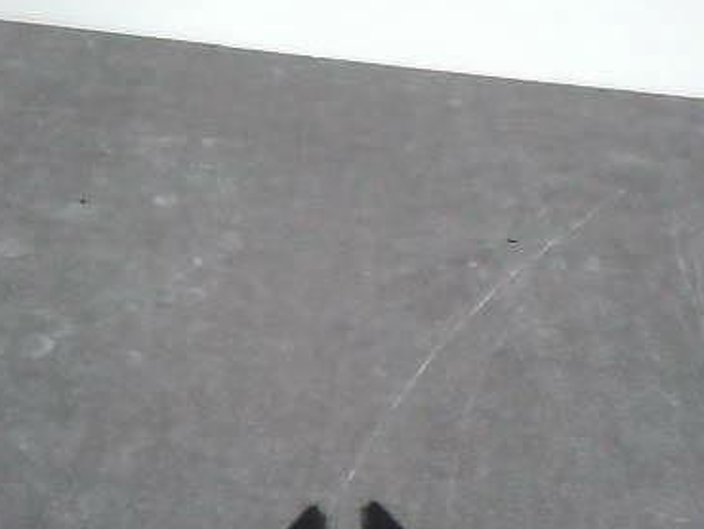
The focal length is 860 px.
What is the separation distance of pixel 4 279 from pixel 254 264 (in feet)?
0.36

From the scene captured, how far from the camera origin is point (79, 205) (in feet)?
1.43

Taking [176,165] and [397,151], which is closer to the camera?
[176,165]

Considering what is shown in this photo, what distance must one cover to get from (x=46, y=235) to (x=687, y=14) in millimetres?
523

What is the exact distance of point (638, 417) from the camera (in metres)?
0.35

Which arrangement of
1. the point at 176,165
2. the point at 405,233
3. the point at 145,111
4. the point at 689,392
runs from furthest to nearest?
the point at 145,111
the point at 176,165
the point at 405,233
the point at 689,392

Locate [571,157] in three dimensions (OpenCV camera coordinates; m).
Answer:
(0.147, -0.071, 0.588)

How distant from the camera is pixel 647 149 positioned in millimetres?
620

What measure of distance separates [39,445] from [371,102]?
405 mm

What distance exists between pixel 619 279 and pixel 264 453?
0.23 m

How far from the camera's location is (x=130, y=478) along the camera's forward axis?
0.28 m

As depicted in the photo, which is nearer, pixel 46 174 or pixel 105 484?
pixel 105 484

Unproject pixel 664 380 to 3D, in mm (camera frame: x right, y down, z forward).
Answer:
(135, 51, 372)

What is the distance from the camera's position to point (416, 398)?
337mm

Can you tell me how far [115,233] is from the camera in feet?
1.37

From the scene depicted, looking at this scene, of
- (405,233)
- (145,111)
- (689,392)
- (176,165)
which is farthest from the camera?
(145,111)

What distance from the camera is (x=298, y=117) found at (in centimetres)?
58.4

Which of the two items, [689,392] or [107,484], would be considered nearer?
[107,484]

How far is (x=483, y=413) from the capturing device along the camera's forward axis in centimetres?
33.4

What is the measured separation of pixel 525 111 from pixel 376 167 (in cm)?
18.1

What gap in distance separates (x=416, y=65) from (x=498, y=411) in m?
0.43

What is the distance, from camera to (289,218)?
1.497 feet

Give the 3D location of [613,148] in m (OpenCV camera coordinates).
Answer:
(0.183, -0.081, 0.614)
